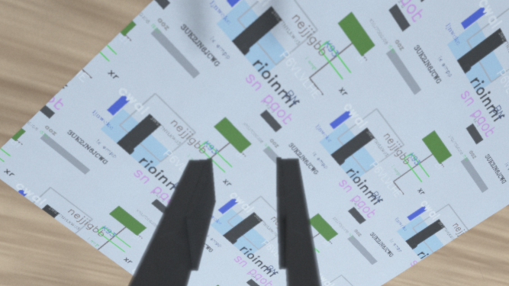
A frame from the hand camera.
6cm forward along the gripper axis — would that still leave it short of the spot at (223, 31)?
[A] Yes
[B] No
[B] No
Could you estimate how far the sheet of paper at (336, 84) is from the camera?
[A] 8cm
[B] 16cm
[B] 16cm
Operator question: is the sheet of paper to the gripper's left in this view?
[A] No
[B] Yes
[A] No
